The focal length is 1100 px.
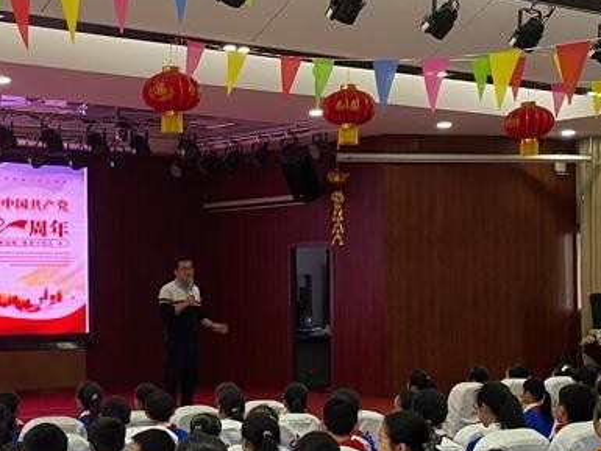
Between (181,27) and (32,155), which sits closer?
(181,27)

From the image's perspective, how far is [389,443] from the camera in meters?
3.89

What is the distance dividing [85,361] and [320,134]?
3.96 meters

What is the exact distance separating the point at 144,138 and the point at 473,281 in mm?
4251

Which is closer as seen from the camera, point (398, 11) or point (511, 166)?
point (398, 11)

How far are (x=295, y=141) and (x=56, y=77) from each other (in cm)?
443

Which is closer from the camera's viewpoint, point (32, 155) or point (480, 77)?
point (480, 77)

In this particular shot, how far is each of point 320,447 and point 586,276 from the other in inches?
417

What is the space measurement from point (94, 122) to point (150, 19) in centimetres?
439

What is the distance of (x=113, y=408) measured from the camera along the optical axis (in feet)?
18.3

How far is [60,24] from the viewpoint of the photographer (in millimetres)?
7588

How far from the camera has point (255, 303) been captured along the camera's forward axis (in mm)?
13997

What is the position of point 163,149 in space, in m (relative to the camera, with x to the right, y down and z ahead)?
(-1.70, -0.95, 13.57)

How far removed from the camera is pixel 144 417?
6006 millimetres

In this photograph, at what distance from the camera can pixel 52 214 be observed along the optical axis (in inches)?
494

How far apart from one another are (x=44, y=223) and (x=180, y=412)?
6.66 m

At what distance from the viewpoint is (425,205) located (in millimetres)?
12673

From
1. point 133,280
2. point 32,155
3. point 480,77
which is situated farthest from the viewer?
point 133,280

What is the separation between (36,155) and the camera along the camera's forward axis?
1132 centimetres

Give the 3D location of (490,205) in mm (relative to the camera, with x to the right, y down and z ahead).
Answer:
(2194, -226, 13101)

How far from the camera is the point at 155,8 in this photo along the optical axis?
7.47 metres

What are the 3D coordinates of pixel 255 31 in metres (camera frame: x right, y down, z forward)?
(-0.33, -1.39, 8.00)

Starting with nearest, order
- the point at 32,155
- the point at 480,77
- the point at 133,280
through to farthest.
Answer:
the point at 480,77 < the point at 32,155 < the point at 133,280
